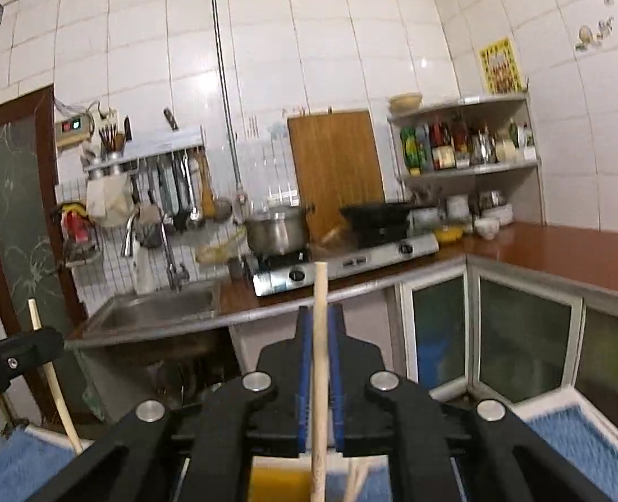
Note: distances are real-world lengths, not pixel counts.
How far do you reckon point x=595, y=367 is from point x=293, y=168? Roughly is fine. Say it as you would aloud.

One hundred fifty centimetres

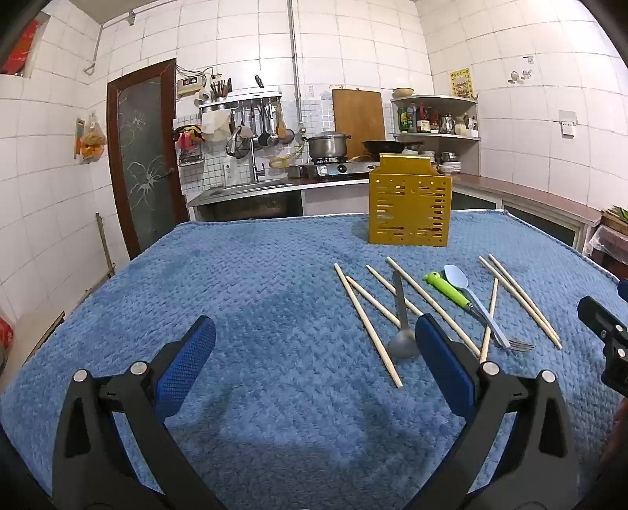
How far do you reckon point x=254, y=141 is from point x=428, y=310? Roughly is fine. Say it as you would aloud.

One hundred sixty centimetres

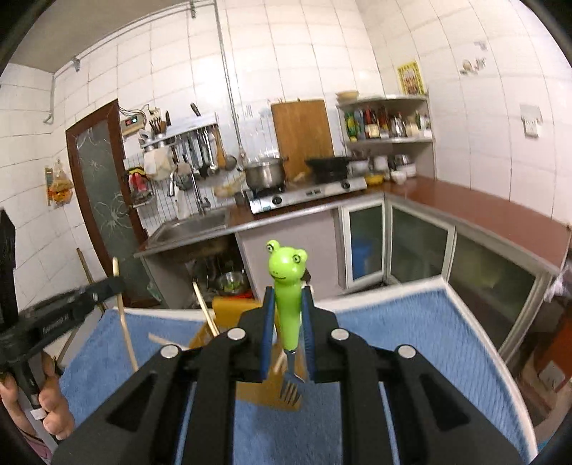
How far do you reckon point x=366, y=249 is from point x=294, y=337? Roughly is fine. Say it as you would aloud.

One hundred thirty-five centimetres

